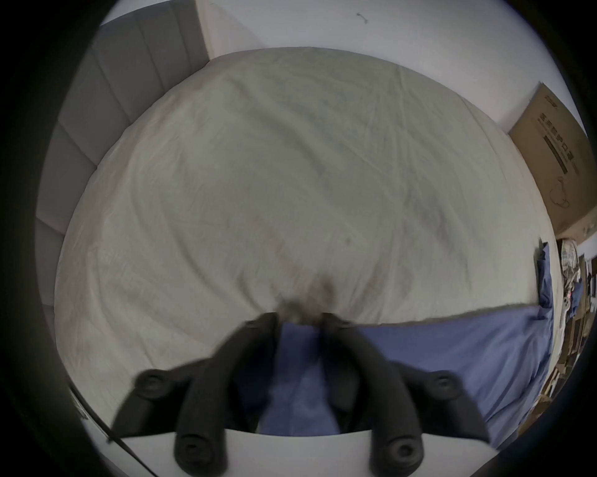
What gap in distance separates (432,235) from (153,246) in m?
0.25

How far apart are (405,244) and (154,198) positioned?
242mm

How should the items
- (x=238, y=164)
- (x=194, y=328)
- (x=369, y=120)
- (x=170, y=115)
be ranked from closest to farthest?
(x=194, y=328) → (x=238, y=164) → (x=369, y=120) → (x=170, y=115)

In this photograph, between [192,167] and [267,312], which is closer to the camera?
[267,312]

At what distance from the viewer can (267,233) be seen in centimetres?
12.7

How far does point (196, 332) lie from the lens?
0.10m

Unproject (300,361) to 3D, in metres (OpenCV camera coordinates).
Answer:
(0.001, 0.079, 0.097)

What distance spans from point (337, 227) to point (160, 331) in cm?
16.5

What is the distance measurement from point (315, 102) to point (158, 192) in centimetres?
22.3

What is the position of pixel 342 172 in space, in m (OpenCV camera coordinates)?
(0.038, -0.059, 0.147)

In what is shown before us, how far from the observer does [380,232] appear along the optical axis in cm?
12.8

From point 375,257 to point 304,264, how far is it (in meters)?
0.05

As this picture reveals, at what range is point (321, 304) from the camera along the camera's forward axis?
0.11 metres

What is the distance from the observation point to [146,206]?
0.454 ft

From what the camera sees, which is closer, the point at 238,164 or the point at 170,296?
the point at 170,296

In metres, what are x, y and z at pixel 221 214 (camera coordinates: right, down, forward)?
(-0.062, -0.020, 0.133)

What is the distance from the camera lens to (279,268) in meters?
0.12

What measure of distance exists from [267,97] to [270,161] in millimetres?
142

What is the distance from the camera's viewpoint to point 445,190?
0.14m

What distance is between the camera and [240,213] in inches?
5.24

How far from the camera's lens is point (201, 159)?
0.511 ft

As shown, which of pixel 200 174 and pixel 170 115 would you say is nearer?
pixel 200 174

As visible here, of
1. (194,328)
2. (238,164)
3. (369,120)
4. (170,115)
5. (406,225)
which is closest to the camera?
(194,328)
